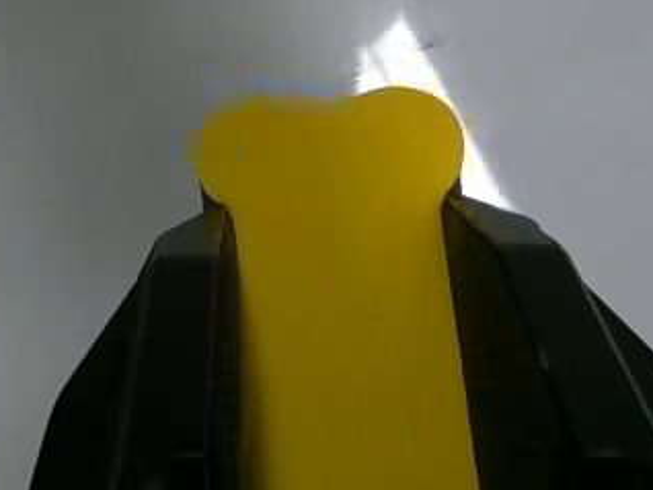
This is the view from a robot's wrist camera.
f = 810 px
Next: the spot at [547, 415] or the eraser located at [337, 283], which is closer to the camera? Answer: the spot at [547, 415]
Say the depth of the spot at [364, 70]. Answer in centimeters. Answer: about 12.5 cm
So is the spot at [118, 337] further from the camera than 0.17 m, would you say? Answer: no
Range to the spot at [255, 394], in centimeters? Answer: about 8.8 cm
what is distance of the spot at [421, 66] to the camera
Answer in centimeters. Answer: about 12.5 cm
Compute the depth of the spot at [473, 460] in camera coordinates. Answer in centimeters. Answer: about 8.6 cm
